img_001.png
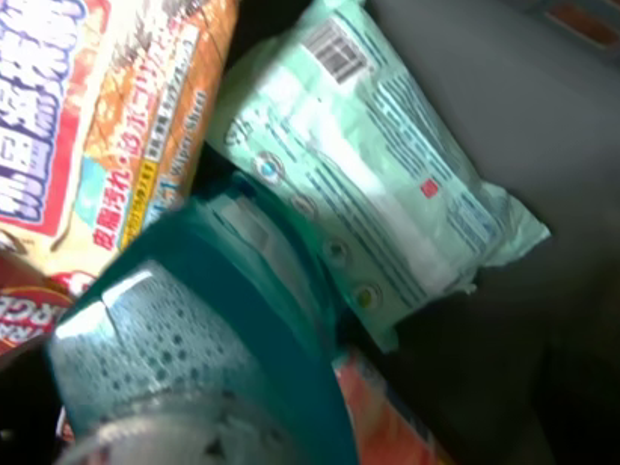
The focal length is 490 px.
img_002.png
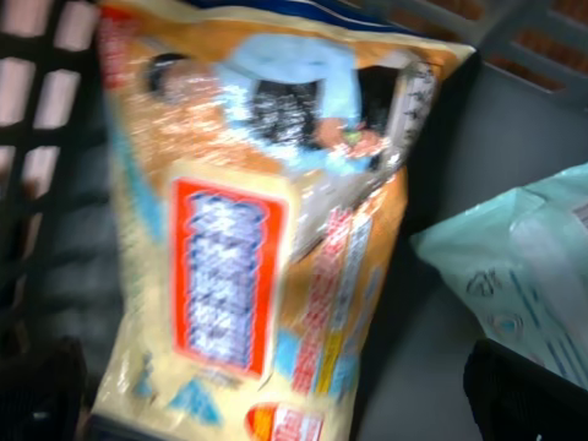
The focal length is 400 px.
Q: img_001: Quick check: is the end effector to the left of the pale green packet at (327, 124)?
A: yes
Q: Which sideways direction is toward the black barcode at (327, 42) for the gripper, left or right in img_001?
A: right
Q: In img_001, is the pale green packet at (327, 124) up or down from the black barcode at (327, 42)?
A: down
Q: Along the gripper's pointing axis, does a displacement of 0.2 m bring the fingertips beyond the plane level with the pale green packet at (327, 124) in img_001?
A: yes
